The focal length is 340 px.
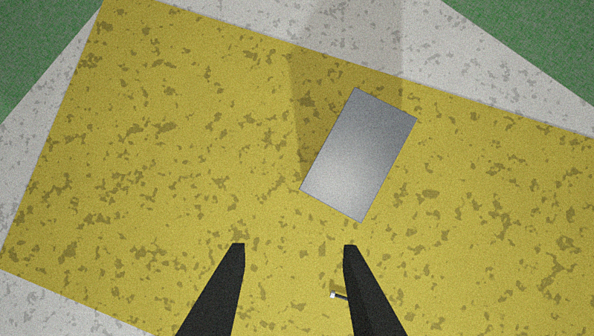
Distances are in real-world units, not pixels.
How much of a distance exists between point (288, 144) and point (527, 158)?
0.783 feet

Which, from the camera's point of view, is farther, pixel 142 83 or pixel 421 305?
pixel 142 83

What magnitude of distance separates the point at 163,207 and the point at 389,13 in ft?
1.044

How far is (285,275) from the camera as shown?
13.77 inches

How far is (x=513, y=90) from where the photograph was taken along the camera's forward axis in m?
0.350

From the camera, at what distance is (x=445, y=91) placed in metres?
0.355

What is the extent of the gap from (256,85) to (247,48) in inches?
1.71

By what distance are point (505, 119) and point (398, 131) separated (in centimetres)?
13.7

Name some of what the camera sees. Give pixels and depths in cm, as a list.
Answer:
- bolt [337,295]: 33.9 cm
- block [357,154]: 29.3 cm

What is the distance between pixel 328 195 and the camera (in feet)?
0.956

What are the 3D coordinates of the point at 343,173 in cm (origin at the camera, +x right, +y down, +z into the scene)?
(3.9, 0.5, 29.2)

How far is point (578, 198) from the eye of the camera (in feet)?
1.099

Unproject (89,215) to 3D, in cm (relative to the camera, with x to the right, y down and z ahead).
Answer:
(-22.4, 5.2, 37.1)

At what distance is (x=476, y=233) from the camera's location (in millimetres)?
339

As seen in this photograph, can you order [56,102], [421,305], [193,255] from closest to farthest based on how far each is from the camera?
1. [421,305]
2. [193,255]
3. [56,102]

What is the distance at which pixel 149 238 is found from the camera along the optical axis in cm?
36.4

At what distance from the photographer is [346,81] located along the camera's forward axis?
1.191ft
